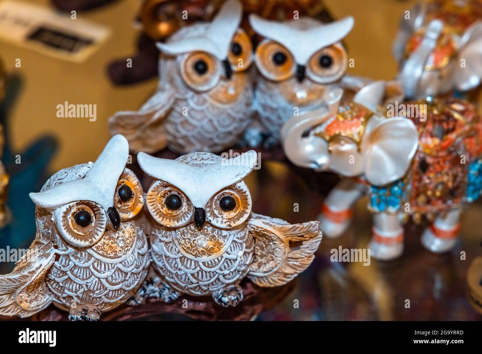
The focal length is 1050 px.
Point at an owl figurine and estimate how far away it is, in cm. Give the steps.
Location: (218, 230)
Endpoints: (137, 157), (293, 277)
Apparent size = sqrt((293 - 137)^2 + (277 - 157)^2) = 197 px
Real size: about 7.0 cm
Distance from the camera = focal length * real size / apparent size = 1050 * 7.0 / 197 = 37.3 cm
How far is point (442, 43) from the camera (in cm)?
45.5
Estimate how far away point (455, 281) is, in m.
0.419
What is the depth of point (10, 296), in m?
0.362
